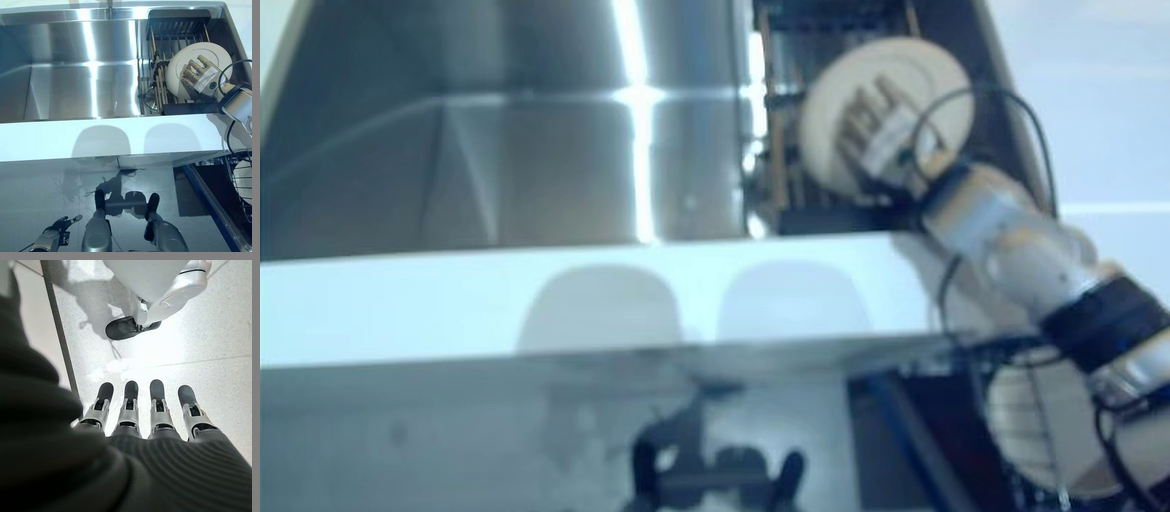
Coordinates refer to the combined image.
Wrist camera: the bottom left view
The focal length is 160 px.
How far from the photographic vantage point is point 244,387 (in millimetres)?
567

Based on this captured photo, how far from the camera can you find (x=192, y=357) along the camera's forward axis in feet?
1.78

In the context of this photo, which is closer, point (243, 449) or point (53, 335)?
point (53, 335)

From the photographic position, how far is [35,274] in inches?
14.90

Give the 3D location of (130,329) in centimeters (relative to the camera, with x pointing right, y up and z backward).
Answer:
(1.2, 18.2, -50.0)

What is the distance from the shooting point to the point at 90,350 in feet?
1.75

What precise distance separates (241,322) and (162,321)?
0.879ft

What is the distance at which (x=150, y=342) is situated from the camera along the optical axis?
1.714 ft

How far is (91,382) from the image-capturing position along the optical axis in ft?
1.86

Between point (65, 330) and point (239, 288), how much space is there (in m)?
0.58

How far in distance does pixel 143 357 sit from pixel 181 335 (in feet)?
0.47

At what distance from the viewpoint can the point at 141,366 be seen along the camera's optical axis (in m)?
0.55

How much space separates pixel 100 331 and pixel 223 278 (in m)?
0.42

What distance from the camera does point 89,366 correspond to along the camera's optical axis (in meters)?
0.55

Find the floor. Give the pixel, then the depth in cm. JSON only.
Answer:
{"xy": [247, 322], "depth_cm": 51.4}

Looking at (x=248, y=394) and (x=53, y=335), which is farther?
(x=248, y=394)

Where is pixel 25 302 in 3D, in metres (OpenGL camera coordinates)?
(-0.206, 0.171, -0.324)
